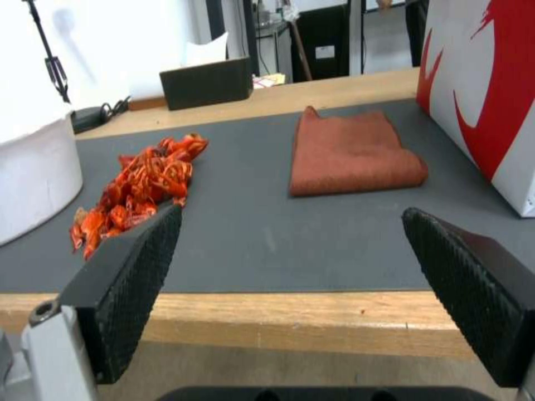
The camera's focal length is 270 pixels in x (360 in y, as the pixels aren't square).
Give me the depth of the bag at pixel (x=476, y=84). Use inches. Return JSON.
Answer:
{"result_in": 11.2}
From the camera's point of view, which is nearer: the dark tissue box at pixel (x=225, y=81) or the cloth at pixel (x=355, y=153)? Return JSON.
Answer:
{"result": "cloth"}
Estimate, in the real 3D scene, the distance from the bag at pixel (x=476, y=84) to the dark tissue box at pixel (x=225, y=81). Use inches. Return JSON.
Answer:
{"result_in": 22.4}
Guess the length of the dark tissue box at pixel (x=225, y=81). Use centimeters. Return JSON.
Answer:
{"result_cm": 24.2}
